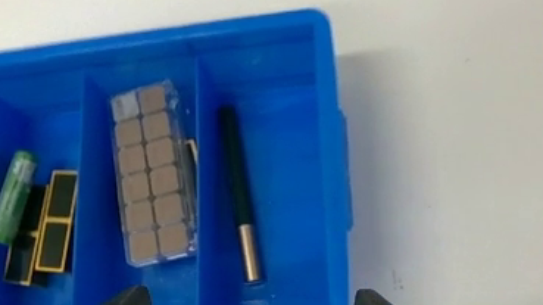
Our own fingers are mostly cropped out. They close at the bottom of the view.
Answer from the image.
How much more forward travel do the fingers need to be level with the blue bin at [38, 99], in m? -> 0.271 meters
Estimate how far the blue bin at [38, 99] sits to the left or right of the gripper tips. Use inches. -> 6.8 inches to the left
